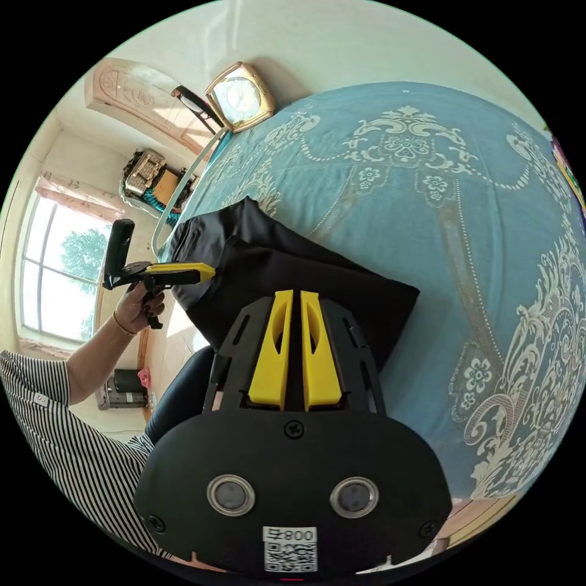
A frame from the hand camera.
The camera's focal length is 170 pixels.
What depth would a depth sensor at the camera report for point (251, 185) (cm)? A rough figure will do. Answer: 51 centimeters
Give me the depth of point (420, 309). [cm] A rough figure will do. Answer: 20 centimeters
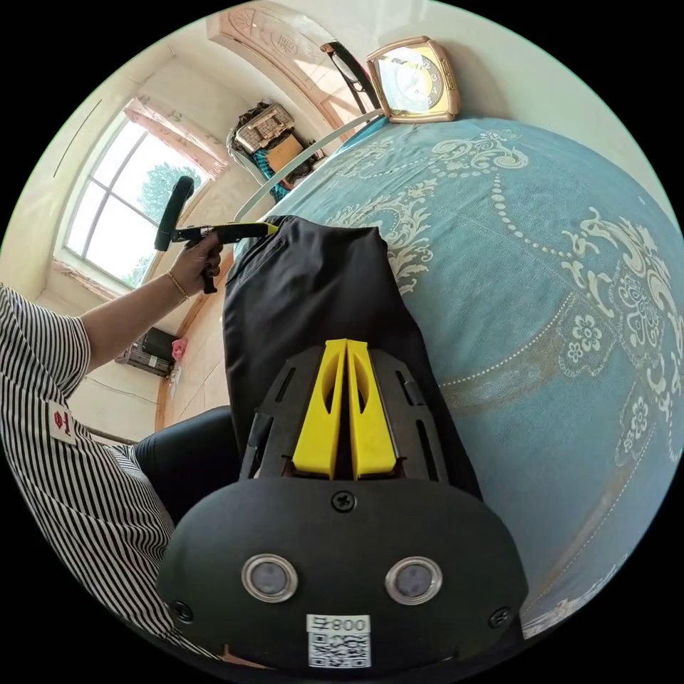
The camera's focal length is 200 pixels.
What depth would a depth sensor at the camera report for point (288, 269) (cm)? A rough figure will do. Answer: 42 centimeters
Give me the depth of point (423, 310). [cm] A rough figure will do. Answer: 25 centimeters
